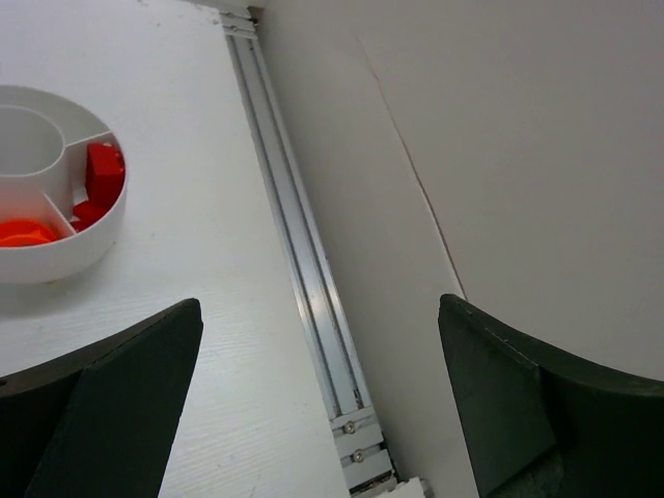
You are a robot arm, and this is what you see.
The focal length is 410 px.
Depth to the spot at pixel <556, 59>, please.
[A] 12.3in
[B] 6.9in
A
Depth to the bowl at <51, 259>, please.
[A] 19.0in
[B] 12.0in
B
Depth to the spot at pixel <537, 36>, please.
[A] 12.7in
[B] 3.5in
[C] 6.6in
A
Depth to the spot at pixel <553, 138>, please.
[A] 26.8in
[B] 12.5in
B
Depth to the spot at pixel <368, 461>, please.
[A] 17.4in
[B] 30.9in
A
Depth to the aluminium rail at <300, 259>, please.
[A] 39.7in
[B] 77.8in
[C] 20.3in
C
